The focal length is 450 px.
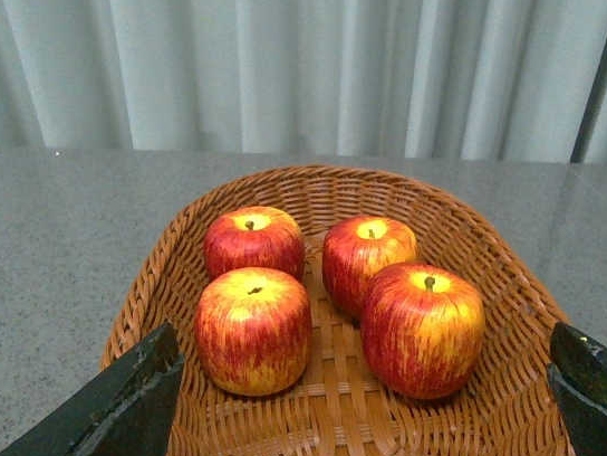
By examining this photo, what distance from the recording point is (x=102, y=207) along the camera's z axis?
0.50 metres

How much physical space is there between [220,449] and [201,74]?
1.815 feet

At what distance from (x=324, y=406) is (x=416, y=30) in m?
0.51

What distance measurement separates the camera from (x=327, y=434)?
23.6cm

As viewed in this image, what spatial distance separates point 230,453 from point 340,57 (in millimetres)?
517

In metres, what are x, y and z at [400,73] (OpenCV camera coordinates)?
(0.136, -0.217, 0.625)

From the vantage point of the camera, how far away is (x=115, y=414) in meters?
0.07

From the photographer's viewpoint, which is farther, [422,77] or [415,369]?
[422,77]

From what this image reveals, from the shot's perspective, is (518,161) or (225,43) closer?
(225,43)

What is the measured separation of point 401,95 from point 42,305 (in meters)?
0.51

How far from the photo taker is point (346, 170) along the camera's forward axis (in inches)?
16.41

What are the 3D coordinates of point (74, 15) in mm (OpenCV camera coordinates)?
(-310, -287, 611)

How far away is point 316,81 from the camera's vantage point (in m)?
0.64

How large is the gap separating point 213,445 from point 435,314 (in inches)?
5.24

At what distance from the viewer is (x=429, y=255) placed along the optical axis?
14.38 inches

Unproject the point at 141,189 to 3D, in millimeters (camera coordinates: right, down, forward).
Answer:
(-195, -46, 542)

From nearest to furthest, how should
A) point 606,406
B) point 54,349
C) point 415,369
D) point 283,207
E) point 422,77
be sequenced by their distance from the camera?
point 606,406 → point 415,369 → point 54,349 → point 283,207 → point 422,77

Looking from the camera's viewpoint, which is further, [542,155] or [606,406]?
[542,155]

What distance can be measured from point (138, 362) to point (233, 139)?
0.63m

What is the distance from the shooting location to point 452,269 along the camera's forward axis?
0.34m

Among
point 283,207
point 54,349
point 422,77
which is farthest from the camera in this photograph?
point 422,77

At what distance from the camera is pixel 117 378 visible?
7.8 cm

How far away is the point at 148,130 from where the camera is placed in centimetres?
65.5
